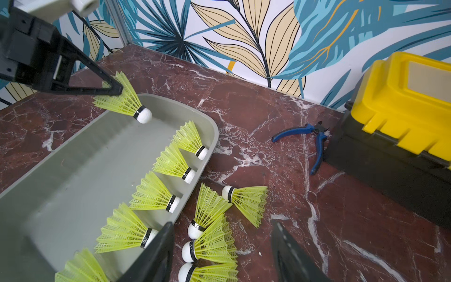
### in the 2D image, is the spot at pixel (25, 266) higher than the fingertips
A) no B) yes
A) no

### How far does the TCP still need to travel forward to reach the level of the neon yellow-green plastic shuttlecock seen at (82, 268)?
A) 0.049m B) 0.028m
A) 0.049m

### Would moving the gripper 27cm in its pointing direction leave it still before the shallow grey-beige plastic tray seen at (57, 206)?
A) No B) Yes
A) No

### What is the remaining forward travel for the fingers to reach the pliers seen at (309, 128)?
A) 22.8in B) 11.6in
B) 11.6in

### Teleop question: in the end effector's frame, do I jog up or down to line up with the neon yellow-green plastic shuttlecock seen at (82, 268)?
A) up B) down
B) down

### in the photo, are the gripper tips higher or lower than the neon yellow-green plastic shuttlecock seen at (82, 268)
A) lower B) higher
B) higher

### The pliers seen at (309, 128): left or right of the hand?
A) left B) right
B) right

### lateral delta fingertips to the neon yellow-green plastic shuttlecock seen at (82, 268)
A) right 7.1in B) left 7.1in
B) left 7.1in

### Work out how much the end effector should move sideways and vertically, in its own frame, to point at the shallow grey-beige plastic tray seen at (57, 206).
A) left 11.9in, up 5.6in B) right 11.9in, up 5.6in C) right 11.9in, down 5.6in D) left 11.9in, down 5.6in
D) left 11.9in, down 5.6in

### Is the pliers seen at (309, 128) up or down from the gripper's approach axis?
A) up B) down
B) down

